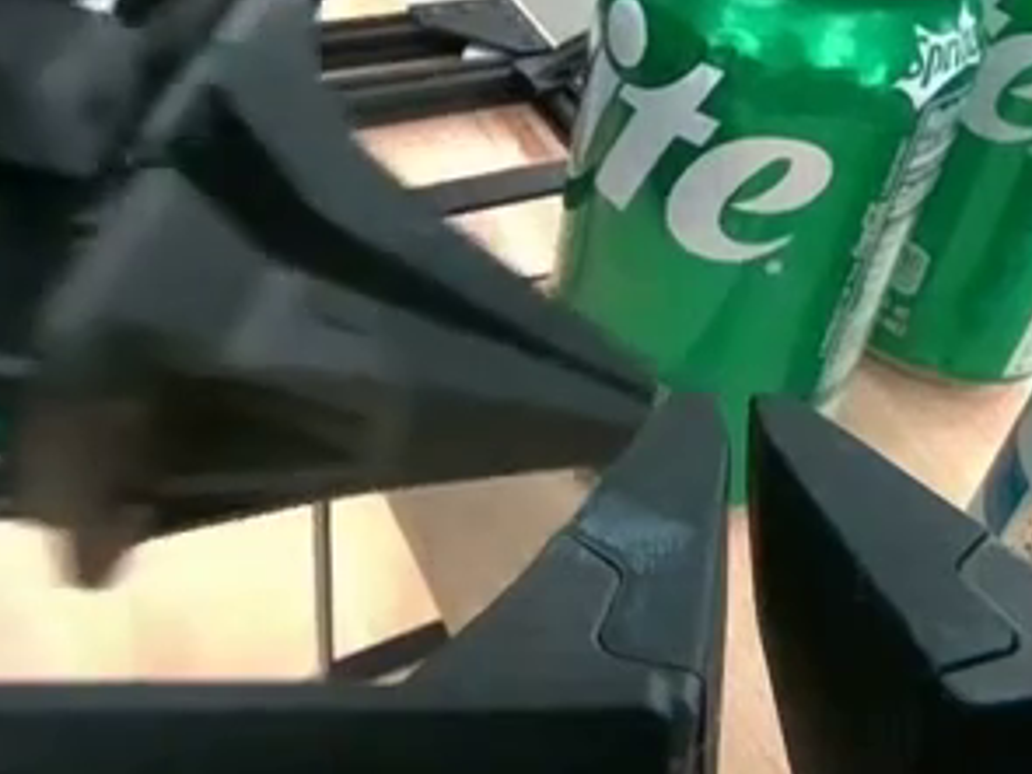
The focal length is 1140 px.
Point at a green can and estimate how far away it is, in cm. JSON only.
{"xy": [785, 40], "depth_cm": 17.4}
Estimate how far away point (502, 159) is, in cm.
56.6
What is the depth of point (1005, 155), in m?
0.233
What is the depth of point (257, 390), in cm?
14.5
